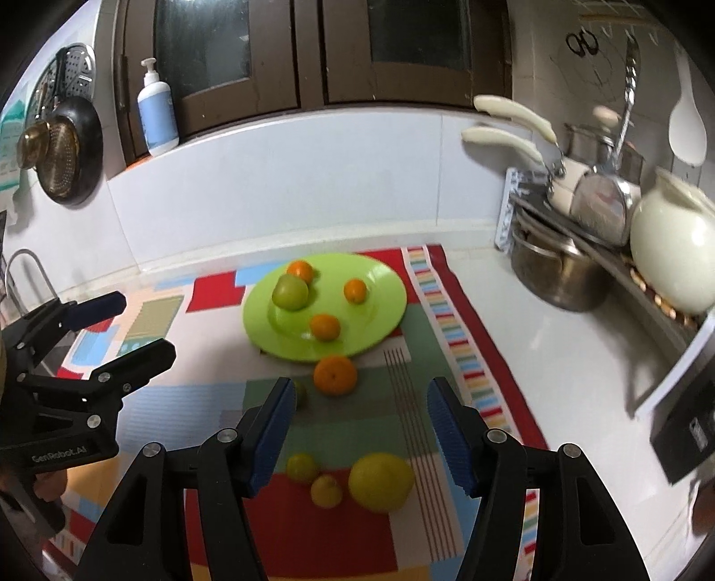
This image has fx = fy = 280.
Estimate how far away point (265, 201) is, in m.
0.40
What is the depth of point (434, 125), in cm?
35.2
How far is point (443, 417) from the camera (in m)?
0.09
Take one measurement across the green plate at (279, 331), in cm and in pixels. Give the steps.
Physical size ≈ 21.8 cm
Edge pixels: (243, 319), (405, 294)
Size in pixels = √((405 - 243)² + (319 - 294)²) = 164 px
